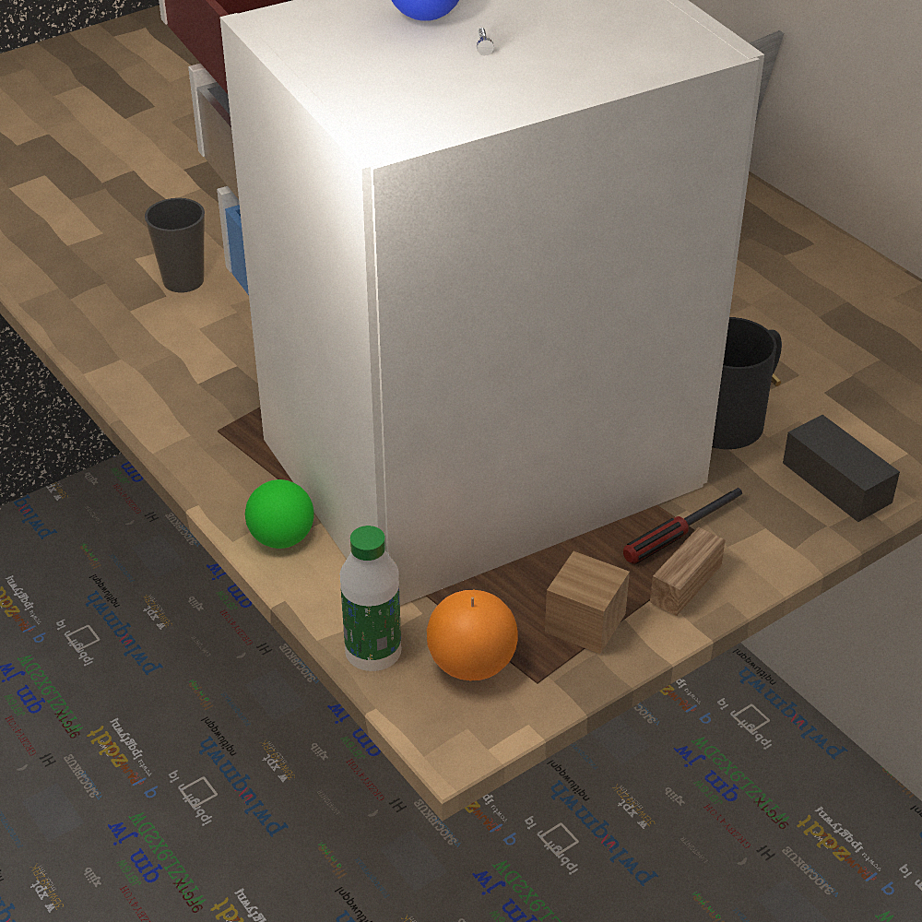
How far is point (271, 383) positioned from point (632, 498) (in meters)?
0.376

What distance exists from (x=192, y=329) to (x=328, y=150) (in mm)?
636

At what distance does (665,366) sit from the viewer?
1.550 meters

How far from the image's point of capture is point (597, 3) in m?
1.448

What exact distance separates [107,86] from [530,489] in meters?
1.076

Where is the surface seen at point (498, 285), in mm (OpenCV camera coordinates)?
(31, -146, 1382)

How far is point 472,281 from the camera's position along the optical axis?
1365 millimetres

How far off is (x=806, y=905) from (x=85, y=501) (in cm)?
136.6

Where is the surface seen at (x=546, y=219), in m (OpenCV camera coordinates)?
(0.070, -0.197, 1.364)

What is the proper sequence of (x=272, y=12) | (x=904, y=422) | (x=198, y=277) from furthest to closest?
(x=198, y=277) > (x=904, y=422) > (x=272, y=12)

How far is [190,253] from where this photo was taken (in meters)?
1.907

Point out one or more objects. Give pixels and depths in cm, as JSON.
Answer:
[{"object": "block", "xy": [687, 571], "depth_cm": 155.0}, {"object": "bolt", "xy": [484, 43], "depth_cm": 137.0}]

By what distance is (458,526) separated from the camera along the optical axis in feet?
5.060

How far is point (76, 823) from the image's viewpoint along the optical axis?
2351 millimetres

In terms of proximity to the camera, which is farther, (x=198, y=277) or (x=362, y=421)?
(x=198, y=277)

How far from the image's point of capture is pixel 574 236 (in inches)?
54.79

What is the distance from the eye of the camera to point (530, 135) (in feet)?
4.273

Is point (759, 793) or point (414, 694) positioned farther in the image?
point (759, 793)
